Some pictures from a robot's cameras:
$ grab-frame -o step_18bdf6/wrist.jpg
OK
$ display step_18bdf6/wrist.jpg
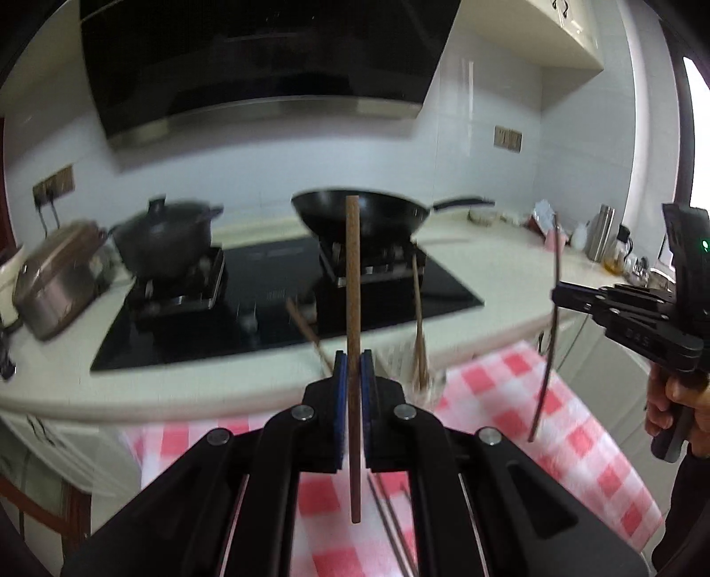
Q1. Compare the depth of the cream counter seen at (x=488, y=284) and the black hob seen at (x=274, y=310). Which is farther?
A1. The cream counter

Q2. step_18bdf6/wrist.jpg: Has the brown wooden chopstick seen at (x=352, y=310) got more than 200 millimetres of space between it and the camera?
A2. No

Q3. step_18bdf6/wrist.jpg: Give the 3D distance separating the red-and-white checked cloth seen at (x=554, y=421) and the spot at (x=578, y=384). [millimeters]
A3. 654 millimetres

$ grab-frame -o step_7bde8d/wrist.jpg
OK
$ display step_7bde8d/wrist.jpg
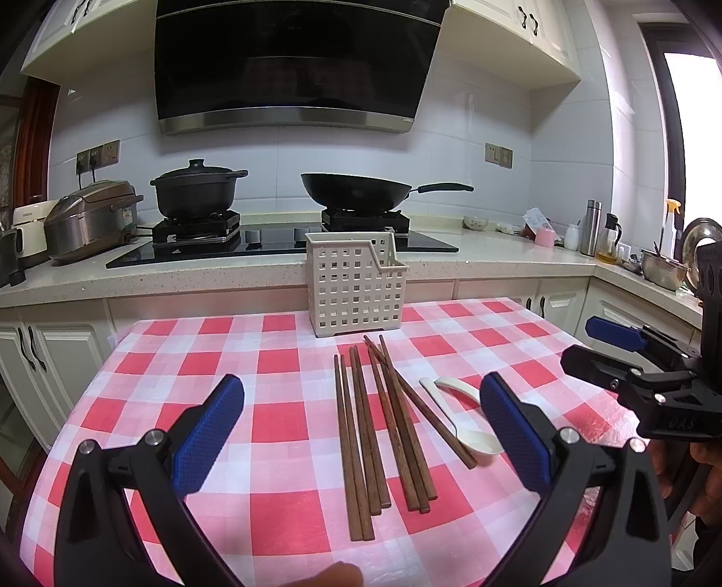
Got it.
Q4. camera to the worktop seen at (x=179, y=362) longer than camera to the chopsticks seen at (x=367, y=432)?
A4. Yes

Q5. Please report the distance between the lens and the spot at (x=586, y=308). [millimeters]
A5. 773 millimetres

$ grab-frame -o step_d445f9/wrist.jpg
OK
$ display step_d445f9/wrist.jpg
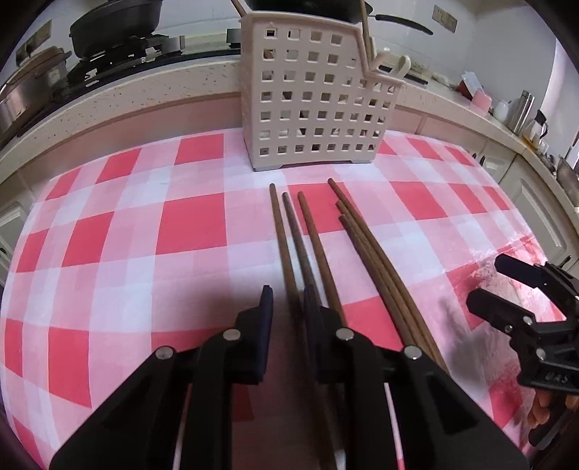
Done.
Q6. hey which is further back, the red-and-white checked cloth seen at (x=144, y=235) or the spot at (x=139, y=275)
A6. The red-and-white checked cloth seen at (x=144, y=235)

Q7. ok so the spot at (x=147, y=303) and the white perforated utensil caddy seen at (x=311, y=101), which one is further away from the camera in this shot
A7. The white perforated utensil caddy seen at (x=311, y=101)

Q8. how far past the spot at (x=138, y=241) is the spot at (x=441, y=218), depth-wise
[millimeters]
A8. 47 millimetres

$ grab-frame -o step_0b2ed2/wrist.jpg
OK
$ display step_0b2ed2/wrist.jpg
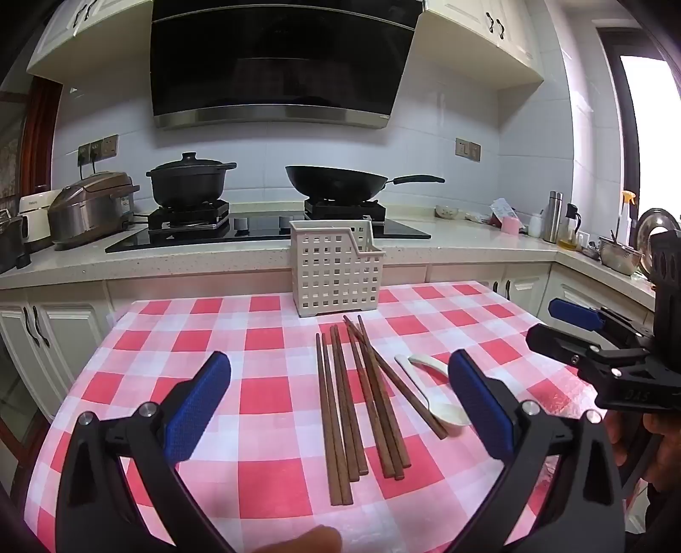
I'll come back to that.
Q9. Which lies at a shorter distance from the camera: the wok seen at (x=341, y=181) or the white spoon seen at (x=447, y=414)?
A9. The white spoon

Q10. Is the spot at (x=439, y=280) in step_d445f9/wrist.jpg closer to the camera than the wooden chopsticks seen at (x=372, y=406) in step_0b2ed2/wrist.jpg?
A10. Yes

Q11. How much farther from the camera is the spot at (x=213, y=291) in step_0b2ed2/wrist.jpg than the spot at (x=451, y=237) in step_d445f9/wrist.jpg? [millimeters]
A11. 293 millimetres

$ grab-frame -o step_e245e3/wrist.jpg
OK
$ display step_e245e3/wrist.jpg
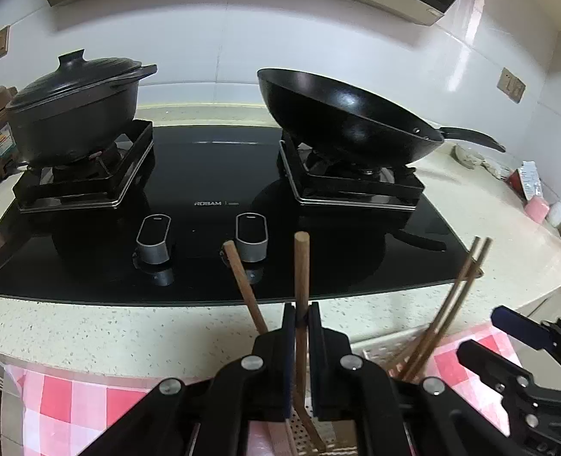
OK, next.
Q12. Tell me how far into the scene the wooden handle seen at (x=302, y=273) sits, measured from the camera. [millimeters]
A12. 118 millimetres

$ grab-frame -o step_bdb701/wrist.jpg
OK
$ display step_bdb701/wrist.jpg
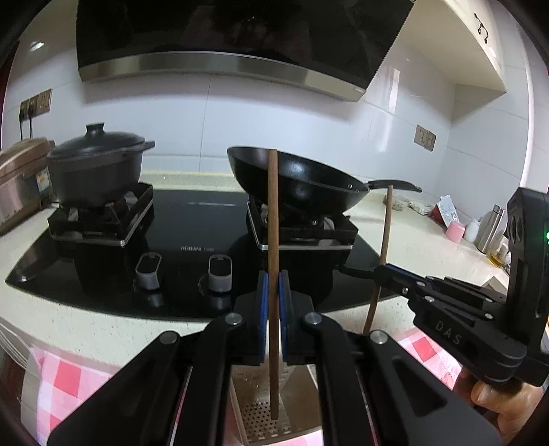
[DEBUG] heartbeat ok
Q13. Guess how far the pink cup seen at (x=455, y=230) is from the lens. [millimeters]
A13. 638 millimetres

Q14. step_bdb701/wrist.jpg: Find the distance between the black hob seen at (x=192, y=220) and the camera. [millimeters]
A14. 443 millimetres

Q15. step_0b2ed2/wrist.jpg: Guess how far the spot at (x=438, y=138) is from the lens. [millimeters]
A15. 1058 millimetres

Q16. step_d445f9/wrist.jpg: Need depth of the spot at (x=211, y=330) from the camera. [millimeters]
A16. 118 millimetres

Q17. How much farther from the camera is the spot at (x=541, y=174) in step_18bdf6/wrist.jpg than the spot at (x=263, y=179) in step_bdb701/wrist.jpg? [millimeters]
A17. 668 millimetres

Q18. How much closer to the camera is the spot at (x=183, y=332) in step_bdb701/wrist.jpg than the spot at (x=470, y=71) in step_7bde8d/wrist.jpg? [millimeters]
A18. 726 millimetres

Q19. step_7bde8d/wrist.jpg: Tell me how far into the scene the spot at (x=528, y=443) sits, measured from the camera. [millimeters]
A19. 69 millimetres

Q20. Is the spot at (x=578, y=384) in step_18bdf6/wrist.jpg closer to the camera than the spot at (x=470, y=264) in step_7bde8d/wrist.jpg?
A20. No

